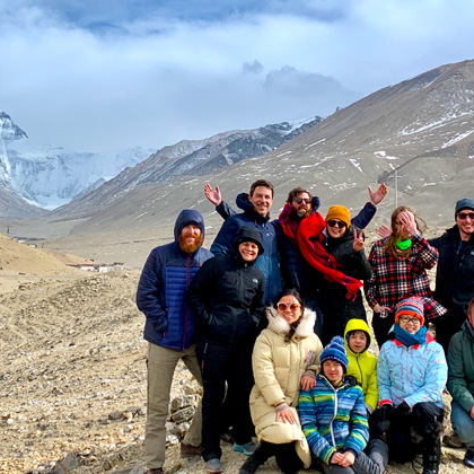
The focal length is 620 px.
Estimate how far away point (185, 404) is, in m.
7.15
